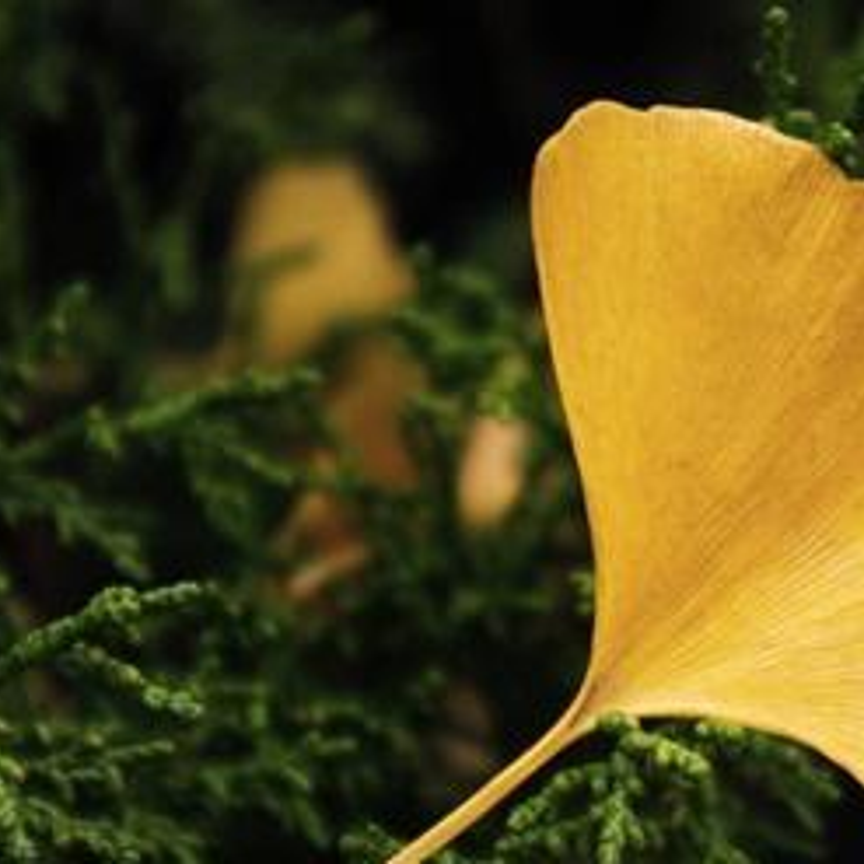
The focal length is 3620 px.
Along the camera's viewing axis, the dry brown leaf at x=316, y=257 is sixteen inches out.
